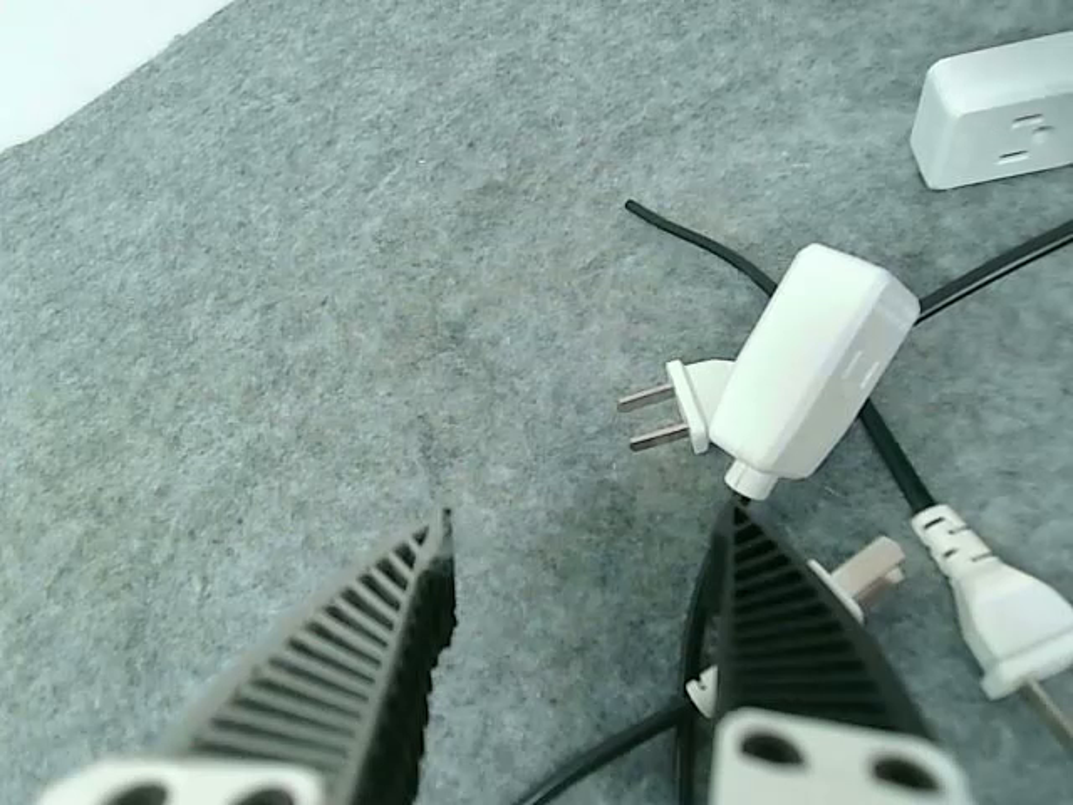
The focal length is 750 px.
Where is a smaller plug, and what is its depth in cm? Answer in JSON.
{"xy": [991, 607], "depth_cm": 15.2}
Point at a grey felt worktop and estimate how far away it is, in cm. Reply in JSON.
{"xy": [253, 254], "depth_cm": 28.8}
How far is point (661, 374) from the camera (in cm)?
21.0
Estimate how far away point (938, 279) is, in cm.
19.7
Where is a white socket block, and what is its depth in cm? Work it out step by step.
Pixel: (1001, 124)
Edge pixels: (983, 49), (1008, 176)
Size in the image = √((1008 - 983)² + (176 - 49)²) = 129 px
Physical size ≈ 3.3 cm
Depth = focal length × physical size / size in the image = 750 × 3.3 / 129 = 19.2 cm
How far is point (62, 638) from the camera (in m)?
0.24
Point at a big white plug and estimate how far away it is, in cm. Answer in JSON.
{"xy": [815, 371], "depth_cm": 15.7}
